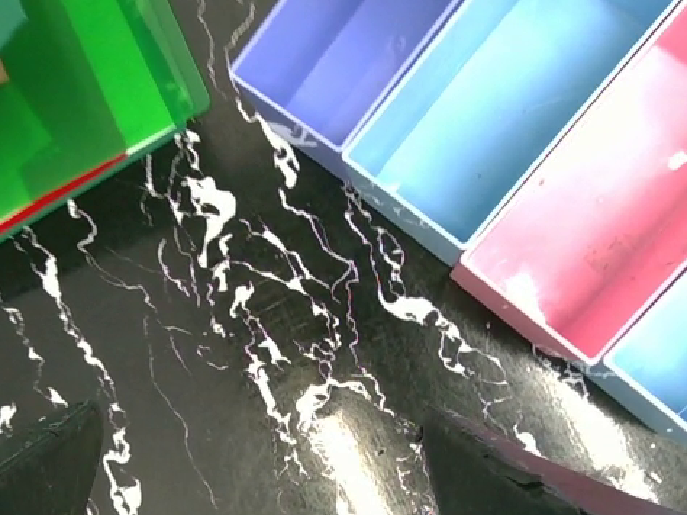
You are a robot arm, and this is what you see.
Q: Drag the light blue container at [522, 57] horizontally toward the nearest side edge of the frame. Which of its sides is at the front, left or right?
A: Right
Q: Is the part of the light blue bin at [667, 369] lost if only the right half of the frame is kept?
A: No
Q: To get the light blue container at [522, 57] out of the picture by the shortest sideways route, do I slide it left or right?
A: Right
